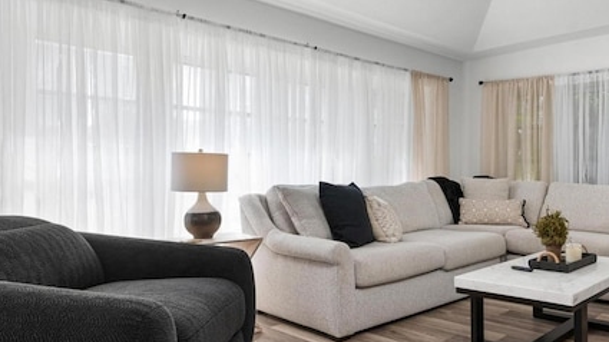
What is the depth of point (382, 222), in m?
4.02
